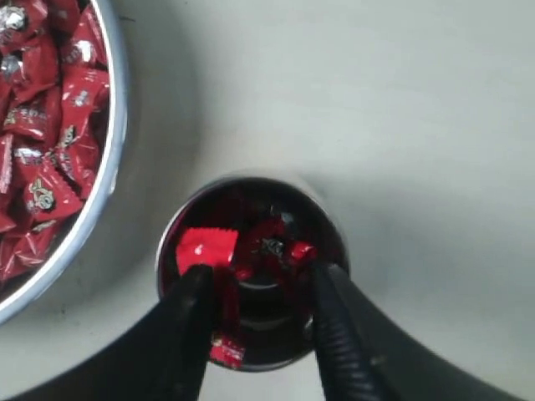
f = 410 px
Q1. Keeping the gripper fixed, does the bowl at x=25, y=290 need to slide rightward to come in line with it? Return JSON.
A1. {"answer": true}

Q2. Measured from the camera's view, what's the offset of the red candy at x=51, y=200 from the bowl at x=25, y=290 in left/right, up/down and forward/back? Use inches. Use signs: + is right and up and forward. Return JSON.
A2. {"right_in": 0.1, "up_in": 1.5, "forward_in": 0.6}

